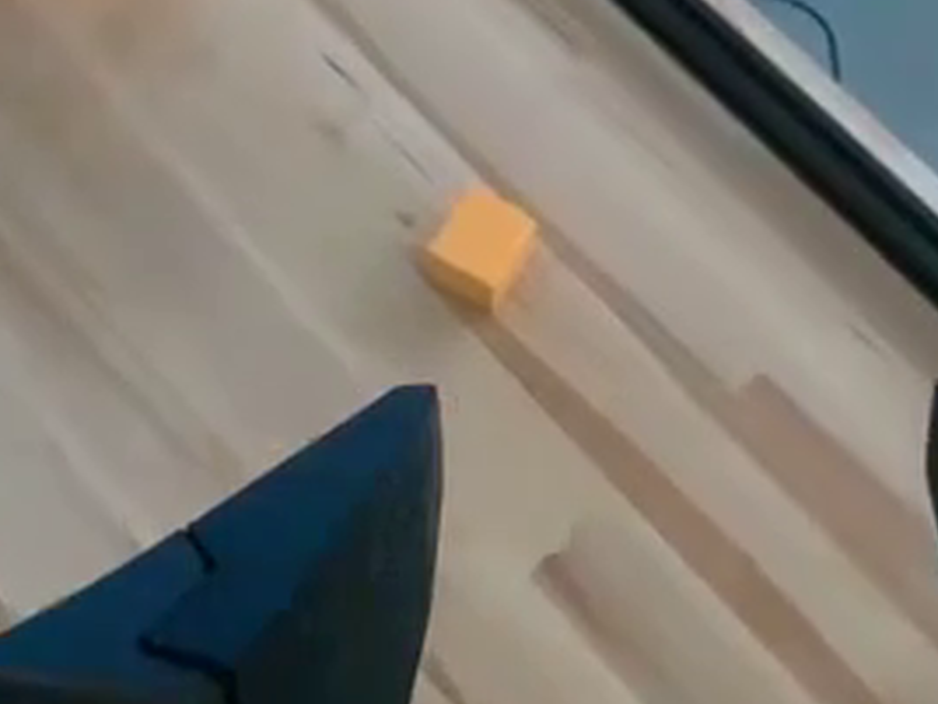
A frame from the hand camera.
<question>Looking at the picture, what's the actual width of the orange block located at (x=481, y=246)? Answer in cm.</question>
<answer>About 3.2 centimetres, judging by the image.</answer>
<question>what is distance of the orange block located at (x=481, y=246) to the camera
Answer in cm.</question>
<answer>About 40.9 centimetres.</answer>
